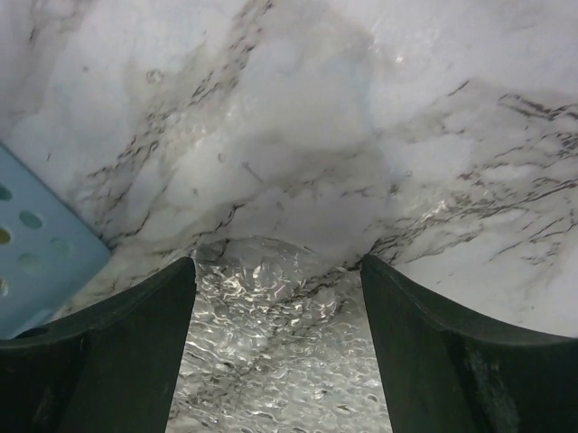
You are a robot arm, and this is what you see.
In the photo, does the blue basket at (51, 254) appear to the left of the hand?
Yes.

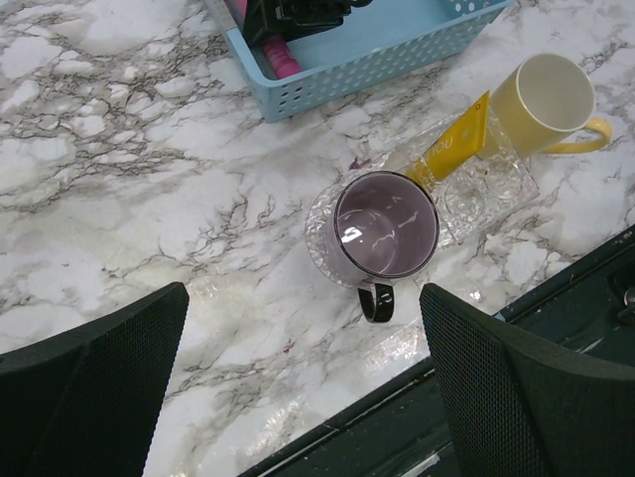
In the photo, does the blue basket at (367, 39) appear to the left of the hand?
No.

